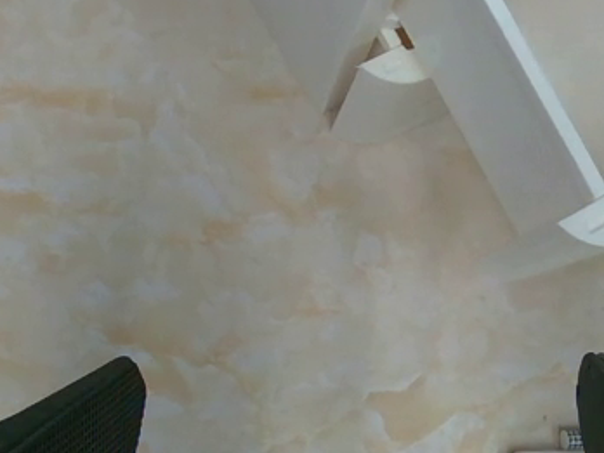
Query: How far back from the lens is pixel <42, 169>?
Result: Its depth is about 14.0 inches.
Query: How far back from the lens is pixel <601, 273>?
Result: Its depth is about 14.8 inches.
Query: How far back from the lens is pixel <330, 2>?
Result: Its depth is about 11.7 inches.
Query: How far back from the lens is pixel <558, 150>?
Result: Its depth is about 9.0 inches.
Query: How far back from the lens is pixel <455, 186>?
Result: Its depth is about 14.8 inches.
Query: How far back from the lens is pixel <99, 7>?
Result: Its depth is about 14.8 inches.
